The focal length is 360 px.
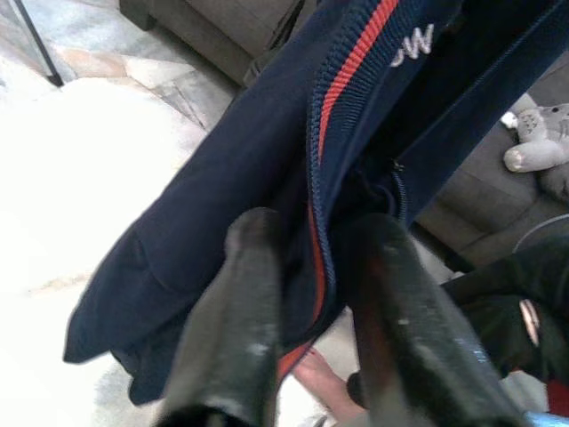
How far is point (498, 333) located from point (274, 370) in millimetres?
580

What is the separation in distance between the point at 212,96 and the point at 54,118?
0.498m

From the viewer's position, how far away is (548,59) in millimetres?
134

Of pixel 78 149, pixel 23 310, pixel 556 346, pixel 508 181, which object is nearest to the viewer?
pixel 556 346

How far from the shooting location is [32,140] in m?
0.787

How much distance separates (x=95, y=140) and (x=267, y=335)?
3.102ft

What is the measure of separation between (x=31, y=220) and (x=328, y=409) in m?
0.701

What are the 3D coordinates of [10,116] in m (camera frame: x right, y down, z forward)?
(-0.623, -0.231, 0.798)

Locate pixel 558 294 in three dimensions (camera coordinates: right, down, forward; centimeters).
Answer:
(38.6, 10.6, 49.1)

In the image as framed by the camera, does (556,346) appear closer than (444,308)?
No

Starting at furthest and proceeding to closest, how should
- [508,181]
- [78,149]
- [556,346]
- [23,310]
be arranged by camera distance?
[508,181]
[78,149]
[23,310]
[556,346]

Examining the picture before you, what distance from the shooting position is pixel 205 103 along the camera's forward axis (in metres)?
1.151

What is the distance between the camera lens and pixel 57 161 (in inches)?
30.91

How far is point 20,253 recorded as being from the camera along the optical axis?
64.0 centimetres

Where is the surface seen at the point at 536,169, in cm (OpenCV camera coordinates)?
(72.2, -13.9, 99.7)

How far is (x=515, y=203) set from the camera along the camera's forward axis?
1.013m

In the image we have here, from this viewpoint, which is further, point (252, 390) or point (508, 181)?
point (508, 181)

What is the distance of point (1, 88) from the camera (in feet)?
2.735

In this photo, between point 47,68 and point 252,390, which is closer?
point 252,390

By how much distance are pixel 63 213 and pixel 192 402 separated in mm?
796

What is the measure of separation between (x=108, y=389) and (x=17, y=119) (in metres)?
0.639

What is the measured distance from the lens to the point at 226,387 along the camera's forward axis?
0.061 metres

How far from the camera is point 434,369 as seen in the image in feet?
0.204
